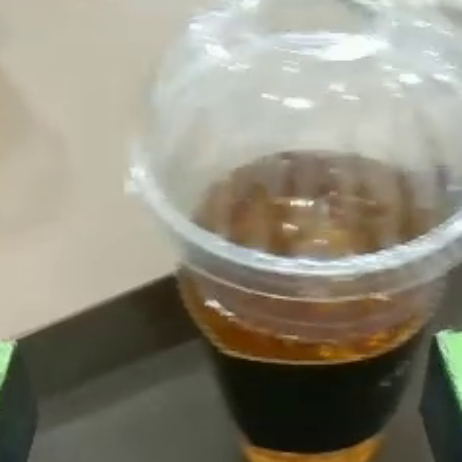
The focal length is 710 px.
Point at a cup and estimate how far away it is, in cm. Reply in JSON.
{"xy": [318, 234], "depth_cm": 15.1}
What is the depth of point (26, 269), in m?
0.349
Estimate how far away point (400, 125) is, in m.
0.152
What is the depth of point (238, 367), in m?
0.185
